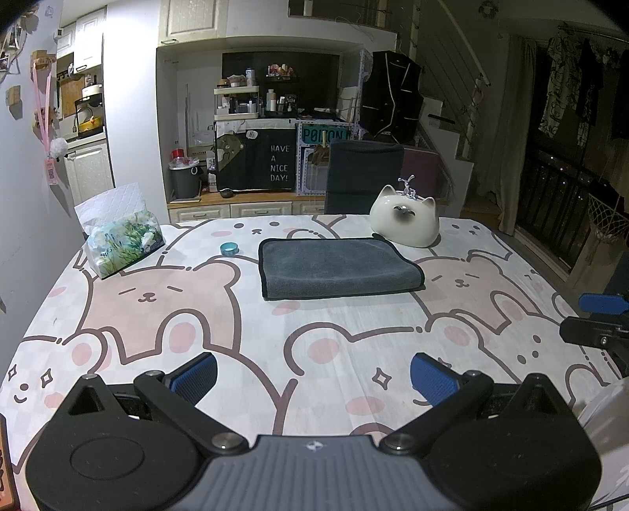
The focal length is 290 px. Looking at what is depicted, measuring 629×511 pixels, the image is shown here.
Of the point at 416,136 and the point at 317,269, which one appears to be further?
the point at 416,136

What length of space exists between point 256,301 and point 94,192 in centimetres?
228.0

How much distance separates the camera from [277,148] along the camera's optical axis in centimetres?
201.7

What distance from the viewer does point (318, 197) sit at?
7.397 ft

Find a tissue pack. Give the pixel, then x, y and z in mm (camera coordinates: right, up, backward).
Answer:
(120, 240), at (-404, 99, -514)

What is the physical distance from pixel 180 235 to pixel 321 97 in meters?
2.082

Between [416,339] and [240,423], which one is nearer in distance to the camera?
[240,423]

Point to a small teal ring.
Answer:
(229,248)

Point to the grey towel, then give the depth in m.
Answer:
(338, 267), 0.560 m

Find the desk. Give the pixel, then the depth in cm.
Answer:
[275, 338], 42.4 cm

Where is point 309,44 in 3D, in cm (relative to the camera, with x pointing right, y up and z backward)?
(-3.4, 181.5, -164.2)

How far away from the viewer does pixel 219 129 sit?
6.117 ft

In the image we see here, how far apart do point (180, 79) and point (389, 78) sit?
1660mm

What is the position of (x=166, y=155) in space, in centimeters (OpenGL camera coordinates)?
(-113.0, 101.6, -189.7)

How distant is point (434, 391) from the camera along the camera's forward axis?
112mm

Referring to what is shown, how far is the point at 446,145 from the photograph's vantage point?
6.812ft

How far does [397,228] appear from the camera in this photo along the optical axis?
659 mm

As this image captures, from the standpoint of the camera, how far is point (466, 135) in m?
2.057

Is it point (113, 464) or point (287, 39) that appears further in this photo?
point (287, 39)

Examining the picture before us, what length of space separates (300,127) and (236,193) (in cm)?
72.4

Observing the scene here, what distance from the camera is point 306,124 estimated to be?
74.82 inches
